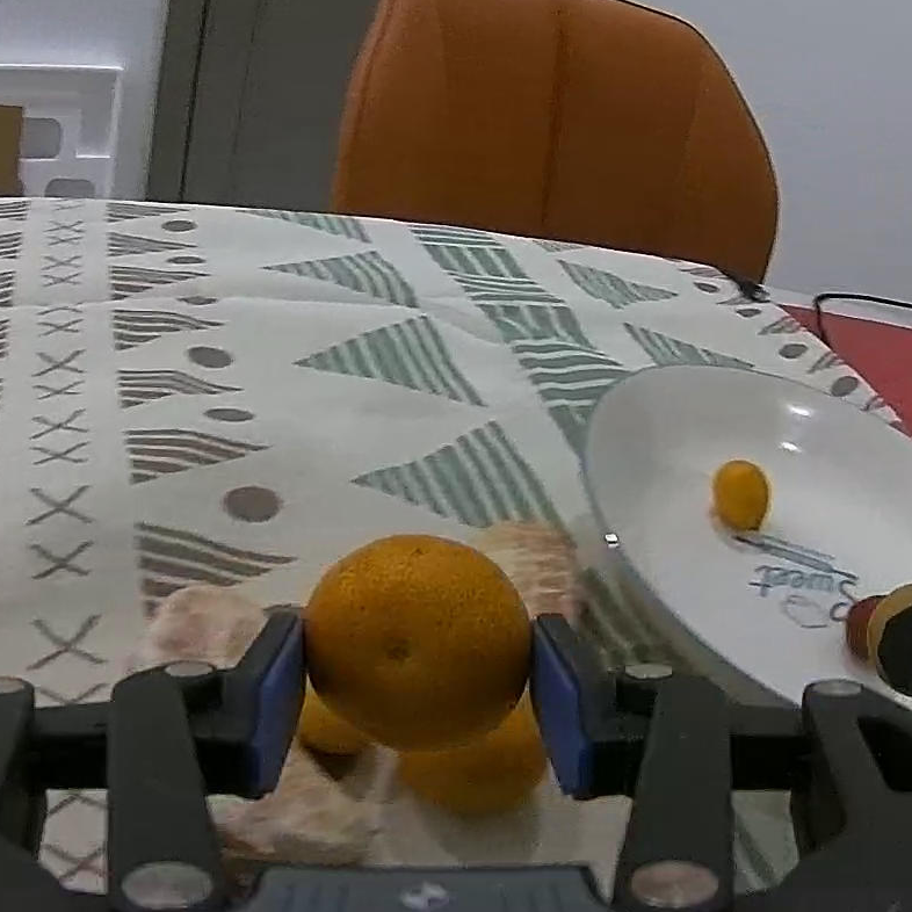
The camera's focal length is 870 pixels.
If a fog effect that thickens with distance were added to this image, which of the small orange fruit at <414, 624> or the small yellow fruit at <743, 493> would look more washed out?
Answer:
The small yellow fruit
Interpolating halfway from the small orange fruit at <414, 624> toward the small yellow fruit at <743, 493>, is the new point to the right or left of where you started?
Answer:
Right
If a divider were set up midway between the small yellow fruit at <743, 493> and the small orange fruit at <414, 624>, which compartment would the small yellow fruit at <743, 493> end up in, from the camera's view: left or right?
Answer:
Right
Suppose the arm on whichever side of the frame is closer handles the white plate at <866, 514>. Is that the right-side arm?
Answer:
Yes
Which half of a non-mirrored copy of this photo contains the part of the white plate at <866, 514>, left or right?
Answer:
Right
